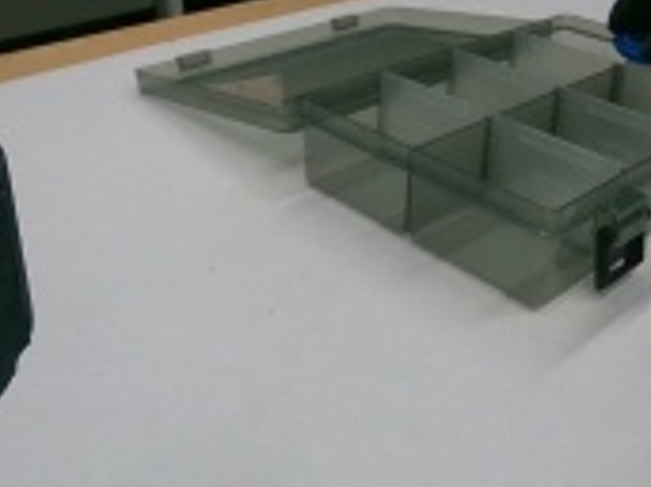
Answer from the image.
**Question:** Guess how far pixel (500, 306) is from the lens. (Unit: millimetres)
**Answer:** 291

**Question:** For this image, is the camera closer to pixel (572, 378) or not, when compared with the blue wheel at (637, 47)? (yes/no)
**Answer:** yes

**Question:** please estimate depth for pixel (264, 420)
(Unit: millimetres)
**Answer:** 244

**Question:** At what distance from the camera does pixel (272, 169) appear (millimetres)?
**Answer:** 382

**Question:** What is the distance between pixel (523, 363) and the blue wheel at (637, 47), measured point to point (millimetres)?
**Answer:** 161

